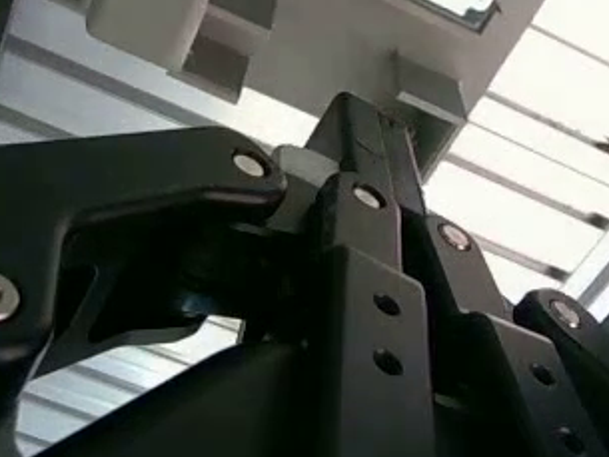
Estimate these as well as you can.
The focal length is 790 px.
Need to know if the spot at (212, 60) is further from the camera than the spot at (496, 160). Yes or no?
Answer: No.
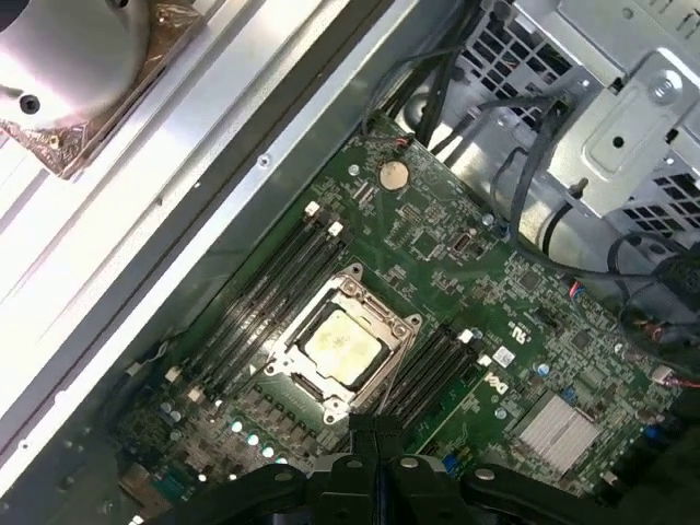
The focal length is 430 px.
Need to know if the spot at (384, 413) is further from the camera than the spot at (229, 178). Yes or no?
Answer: Yes.
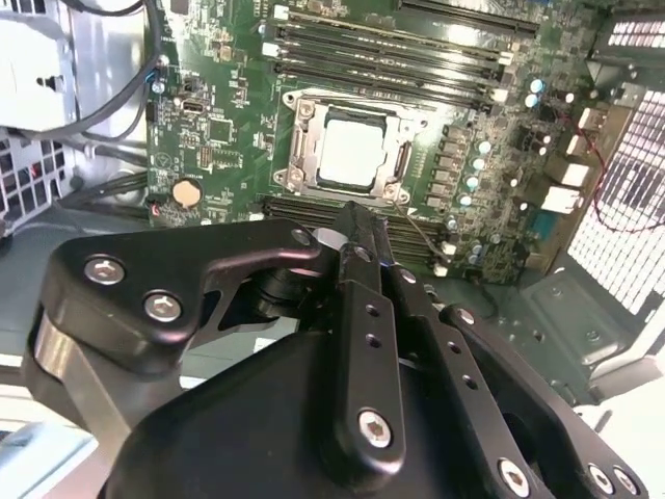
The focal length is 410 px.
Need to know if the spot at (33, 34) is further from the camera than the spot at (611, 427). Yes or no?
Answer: No.
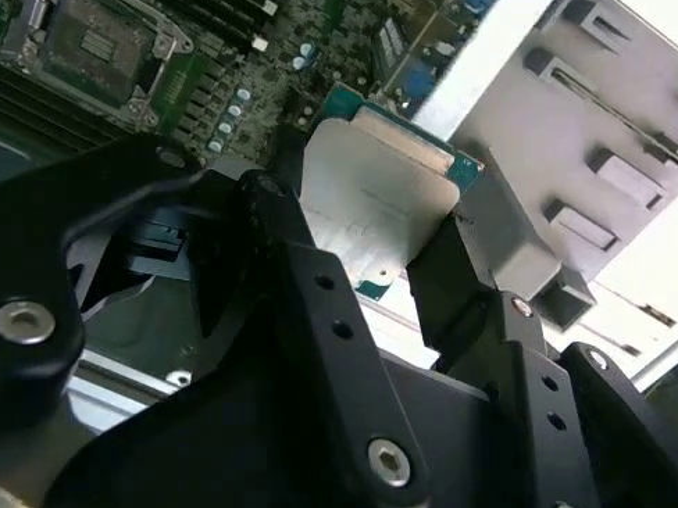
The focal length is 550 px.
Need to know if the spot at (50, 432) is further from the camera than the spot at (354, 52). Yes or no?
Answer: No.
